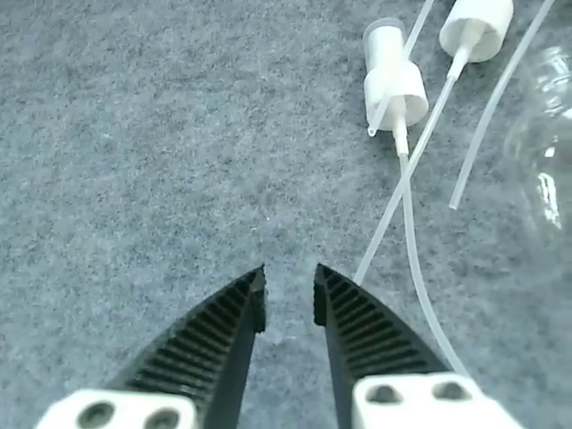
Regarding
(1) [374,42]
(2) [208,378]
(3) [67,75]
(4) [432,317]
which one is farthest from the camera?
(3) [67,75]

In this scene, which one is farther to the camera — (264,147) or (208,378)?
(264,147)

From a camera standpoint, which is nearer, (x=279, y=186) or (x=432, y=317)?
(x=432, y=317)

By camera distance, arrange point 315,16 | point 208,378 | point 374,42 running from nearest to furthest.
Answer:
point 208,378
point 374,42
point 315,16

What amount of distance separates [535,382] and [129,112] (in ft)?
0.69

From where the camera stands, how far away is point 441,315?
0.461 feet

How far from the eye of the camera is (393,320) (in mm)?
101

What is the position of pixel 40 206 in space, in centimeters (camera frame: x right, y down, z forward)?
(-12.9, -0.4, 21.3)

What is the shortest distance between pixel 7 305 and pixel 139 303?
0.08 metres

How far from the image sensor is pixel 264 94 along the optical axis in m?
0.19

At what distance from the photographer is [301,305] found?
15.6 cm

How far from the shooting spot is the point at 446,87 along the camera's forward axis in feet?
0.52

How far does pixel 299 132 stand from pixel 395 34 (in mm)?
54

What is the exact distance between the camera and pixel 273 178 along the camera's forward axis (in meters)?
0.17

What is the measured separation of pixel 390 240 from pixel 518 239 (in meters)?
0.04

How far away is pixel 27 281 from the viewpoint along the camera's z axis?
202 millimetres

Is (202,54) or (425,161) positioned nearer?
(425,161)

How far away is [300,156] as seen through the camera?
0.569ft

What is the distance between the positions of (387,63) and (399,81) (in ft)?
0.04

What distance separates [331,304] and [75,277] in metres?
0.14

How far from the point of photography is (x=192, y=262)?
0.18 m

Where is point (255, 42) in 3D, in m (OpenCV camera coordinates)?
(-0.015, -0.083, 0.197)

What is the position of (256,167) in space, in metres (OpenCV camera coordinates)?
(-0.013, -0.021, 0.179)
